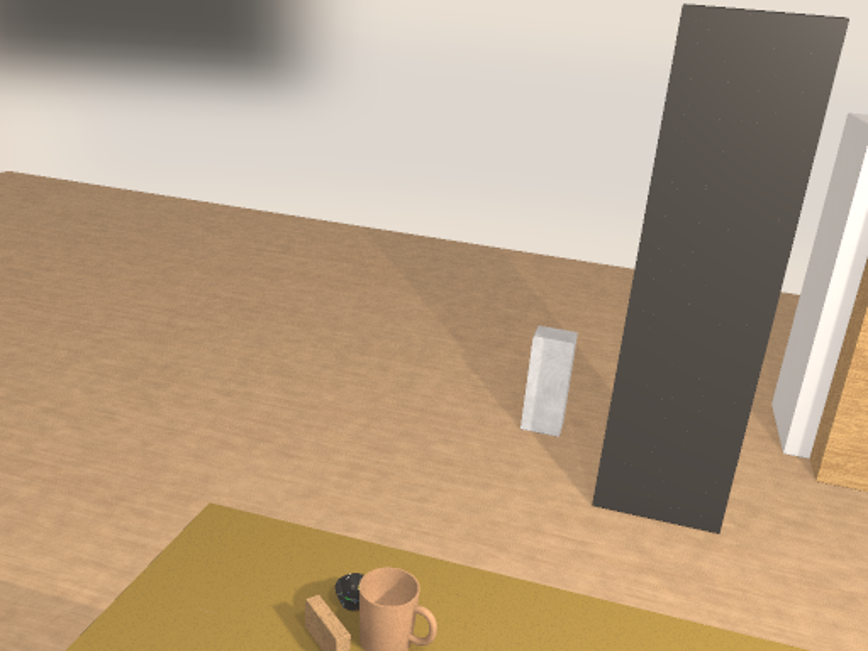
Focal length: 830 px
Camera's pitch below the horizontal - 22 degrees
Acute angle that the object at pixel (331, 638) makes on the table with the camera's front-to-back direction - 37 degrees
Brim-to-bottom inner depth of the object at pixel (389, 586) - 3.2 in
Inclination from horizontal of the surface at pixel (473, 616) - 0 degrees
